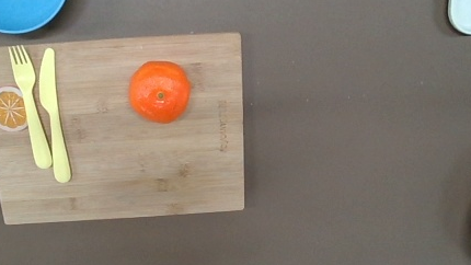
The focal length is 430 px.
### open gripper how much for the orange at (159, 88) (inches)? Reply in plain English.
About 2.7in.

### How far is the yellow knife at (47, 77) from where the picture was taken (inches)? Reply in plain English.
Estimated at 20.6in.

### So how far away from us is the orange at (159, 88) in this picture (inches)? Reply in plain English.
Roughly 18.7in.

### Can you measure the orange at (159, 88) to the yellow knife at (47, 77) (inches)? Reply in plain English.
Roughly 5.9in in a straight line.

